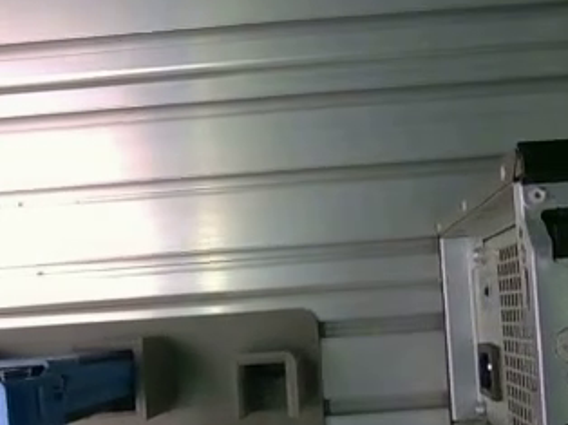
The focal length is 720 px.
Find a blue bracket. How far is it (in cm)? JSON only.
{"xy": [33, 404], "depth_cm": 21.6}
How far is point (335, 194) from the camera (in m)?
0.372
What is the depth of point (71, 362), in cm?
26.1
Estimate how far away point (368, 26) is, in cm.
37.6
